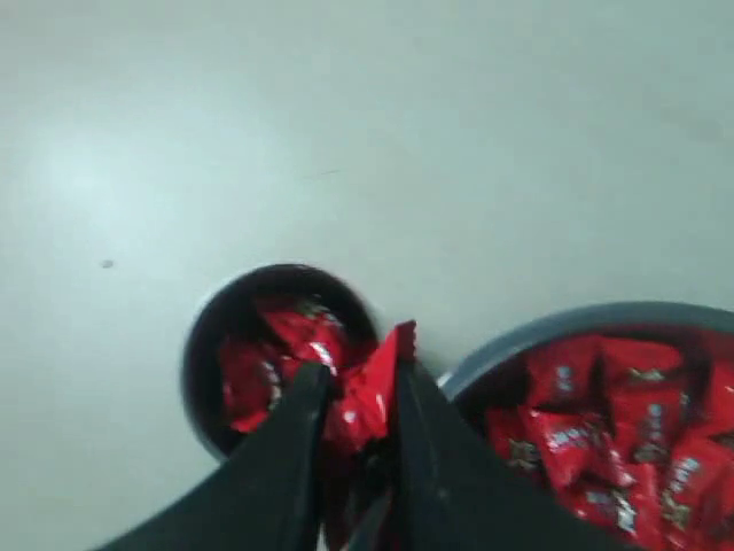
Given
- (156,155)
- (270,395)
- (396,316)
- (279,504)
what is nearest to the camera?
(279,504)

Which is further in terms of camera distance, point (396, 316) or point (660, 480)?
point (396, 316)

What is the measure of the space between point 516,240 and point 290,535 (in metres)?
0.215

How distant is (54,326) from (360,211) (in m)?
0.152

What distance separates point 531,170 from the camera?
0.877 feet

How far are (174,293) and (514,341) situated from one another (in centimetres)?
15.5

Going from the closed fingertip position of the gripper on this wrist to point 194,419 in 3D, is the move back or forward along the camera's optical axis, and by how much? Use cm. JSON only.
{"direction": "forward", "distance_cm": 5.3}

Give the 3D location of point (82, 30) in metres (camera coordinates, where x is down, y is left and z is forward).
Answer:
(-0.121, 0.155, 0.313)

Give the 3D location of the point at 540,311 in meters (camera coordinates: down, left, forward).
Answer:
(0.027, -0.077, 0.248)

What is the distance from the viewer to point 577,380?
0.214m

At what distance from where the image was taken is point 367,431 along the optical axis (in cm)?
9.9

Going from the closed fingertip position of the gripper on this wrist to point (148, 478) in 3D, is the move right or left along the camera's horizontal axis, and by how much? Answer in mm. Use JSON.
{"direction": "left", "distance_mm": 91}

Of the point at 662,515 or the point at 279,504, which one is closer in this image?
the point at 279,504

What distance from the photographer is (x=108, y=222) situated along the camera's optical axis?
278 millimetres

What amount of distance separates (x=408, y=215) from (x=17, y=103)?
217 millimetres

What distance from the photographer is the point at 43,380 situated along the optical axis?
10.14 inches

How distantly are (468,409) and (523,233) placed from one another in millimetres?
86

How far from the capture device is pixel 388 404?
10.1cm

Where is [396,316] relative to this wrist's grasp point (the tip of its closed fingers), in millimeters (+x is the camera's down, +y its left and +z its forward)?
(-3, -14, 132)

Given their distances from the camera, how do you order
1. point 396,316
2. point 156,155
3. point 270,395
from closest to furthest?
point 270,395 → point 396,316 → point 156,155

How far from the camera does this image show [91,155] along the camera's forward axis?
290 mm

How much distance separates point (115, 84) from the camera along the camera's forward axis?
301 mm

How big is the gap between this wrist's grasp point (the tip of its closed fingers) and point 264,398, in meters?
0.080

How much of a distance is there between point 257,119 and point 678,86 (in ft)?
0.675

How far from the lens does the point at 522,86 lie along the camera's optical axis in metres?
0.281

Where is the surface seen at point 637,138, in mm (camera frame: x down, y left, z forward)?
(-53, -128, 268)
